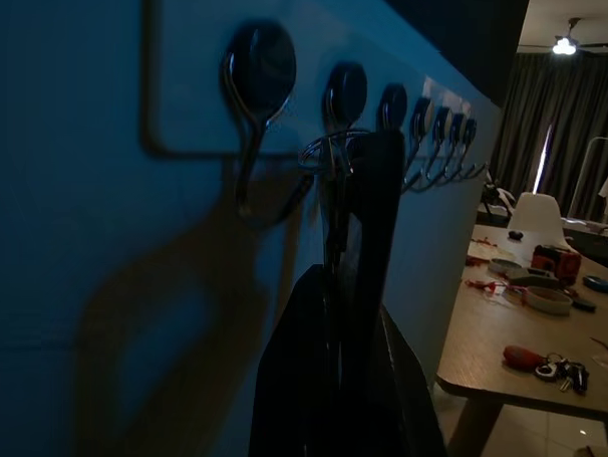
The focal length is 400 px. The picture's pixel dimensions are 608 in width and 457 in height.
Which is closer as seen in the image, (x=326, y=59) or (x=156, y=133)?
(x=156, y=133)

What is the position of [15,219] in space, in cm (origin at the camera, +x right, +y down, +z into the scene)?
(-4.5, -0.1, 6.1)

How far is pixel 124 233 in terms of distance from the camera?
0.08 metres

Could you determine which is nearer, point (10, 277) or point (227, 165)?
point (10, 277)

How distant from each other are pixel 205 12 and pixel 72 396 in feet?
0.26

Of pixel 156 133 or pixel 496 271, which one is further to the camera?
pixel 496 271

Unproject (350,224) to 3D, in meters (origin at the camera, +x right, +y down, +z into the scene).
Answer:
(0.009, -0.001, 0.075)

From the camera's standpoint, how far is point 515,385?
537 millimetres

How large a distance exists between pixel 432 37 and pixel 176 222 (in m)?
0.17

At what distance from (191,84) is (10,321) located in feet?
0.17

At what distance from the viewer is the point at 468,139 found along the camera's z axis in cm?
29.6

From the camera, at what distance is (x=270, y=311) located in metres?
0.13

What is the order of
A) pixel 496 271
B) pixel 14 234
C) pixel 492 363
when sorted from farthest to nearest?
pixel 496 271 → pixel 492 363 → pixel 14 234

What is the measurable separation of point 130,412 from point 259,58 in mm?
84

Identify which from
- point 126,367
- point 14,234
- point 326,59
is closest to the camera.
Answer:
point 14,234

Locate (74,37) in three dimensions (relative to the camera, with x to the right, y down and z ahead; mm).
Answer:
(-36, -30, 62)

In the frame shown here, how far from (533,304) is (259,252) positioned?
86.5 cm

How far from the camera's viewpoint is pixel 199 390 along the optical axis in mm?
110

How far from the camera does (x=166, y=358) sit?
0.10 meters

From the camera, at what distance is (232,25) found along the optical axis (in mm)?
83

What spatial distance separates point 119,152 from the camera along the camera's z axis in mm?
72

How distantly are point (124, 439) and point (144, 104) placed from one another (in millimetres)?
75

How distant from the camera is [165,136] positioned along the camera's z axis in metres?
0.08
